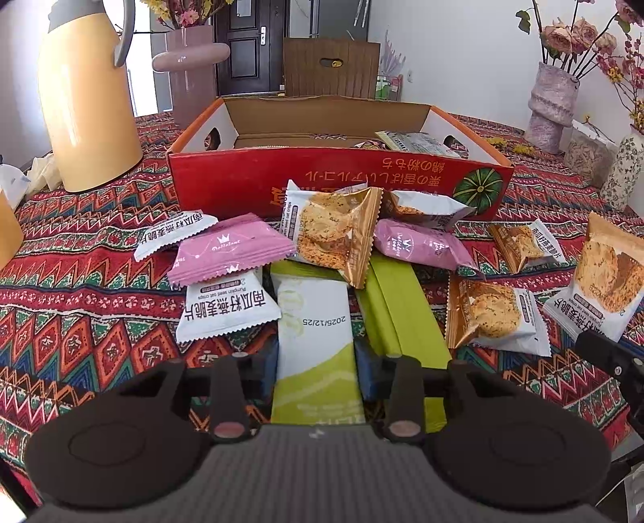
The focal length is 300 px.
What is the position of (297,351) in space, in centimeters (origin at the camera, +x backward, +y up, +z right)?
(-15.1, -4.3, -1.1)

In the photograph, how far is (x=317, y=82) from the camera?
1.056m

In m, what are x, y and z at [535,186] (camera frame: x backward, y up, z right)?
(-0.378, 0.132, 0.349)

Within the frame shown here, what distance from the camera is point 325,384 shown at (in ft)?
0.453

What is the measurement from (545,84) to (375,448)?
0.855 m

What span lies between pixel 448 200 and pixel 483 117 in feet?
3.789

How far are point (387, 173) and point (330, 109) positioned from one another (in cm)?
22.5

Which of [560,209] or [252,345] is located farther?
[560,209]

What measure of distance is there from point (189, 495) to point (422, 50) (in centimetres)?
203.0

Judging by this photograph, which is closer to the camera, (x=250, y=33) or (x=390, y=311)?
(x=390, y=311)

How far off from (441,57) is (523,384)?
66.35 inches

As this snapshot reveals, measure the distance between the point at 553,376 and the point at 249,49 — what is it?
4945mm

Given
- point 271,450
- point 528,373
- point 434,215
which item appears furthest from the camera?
point 434,215

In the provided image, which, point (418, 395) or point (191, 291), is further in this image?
point (191, 291)

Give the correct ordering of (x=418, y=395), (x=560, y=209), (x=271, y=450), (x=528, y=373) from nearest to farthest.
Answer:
(x=271, y=450) → (x=418, y=395) → (x=528, y=373) → (x=560, y=209)

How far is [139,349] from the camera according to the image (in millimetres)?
159

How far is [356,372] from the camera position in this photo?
14.2cm

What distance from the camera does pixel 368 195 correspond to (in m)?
0.180

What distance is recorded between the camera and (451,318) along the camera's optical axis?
176mm

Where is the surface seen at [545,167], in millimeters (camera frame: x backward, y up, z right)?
(-471, 212, 476)

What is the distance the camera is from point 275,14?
127.08 inches

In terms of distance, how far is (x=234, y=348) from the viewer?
171mm

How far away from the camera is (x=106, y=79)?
0.824ft
